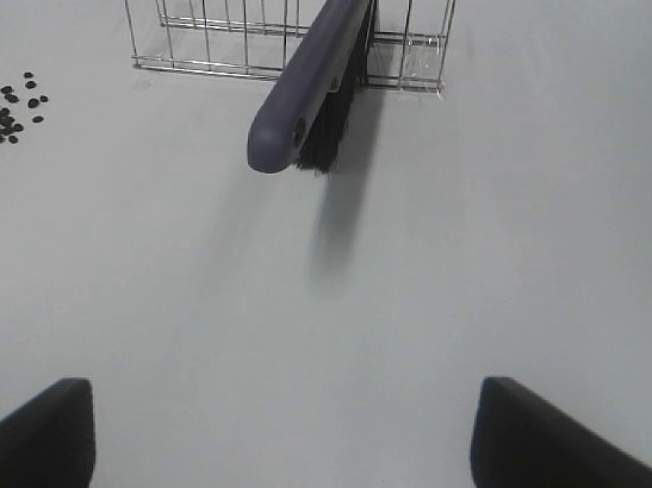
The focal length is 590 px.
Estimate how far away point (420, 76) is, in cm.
57.8
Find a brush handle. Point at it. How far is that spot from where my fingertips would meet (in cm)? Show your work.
Where the fingertips would meet: pixel (284, 419), depth ~ 12.0 cm
Brush handle: pixel (285, 118), depth ~ 33.2 cm
Ahead = object depth - fingertip depth = 33.2 - 12.0 = 21.2 cm
Right of the fingertips ~ 0.1 cm
Down from the fingertips ~ -11.3 cm
Straight-line distance = sqrt(ahead**2 + right**2 + down**2) = sqrt(21.2**2 + 0.1**2 + (-11.3)**2) = 24.0 cm
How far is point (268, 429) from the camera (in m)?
0.360
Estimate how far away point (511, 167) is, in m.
0.500
